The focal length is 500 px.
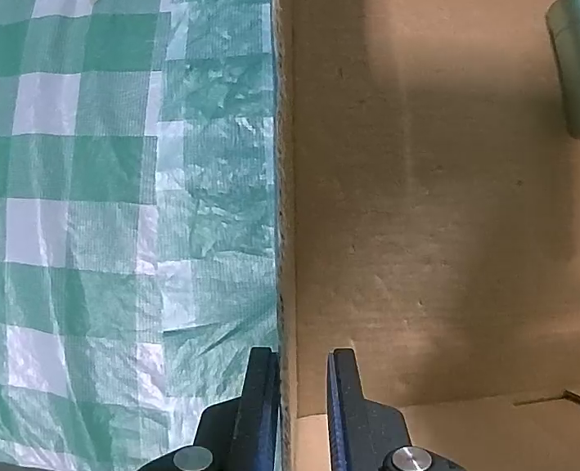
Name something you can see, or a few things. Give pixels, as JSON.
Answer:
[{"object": "cardboard box", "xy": [284, 140]}]

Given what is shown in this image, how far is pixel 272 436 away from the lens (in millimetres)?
93

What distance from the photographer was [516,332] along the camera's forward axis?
20.2 cm

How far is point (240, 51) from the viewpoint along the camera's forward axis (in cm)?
20.9

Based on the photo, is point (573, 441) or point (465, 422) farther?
point (465, 422)

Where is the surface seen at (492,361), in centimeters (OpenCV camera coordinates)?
(8.8, 5.5, 20.2)

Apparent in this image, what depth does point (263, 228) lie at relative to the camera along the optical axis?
0.679ft

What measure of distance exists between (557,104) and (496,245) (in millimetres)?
75

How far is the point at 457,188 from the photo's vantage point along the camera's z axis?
20.4cm

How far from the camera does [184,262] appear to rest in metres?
0.207

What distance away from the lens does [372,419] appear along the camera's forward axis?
9.1cm

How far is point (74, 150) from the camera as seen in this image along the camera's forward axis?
20.9 cm

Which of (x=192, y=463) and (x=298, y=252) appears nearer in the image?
(x=192, y=463)

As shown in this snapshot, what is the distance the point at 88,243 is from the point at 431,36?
178 mm

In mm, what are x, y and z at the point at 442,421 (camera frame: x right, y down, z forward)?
(61, 75, 185)

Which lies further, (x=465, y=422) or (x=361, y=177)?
(x=361, y=177)

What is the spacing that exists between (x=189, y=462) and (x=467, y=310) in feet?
0.513

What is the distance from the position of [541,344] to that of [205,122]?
0.178 m
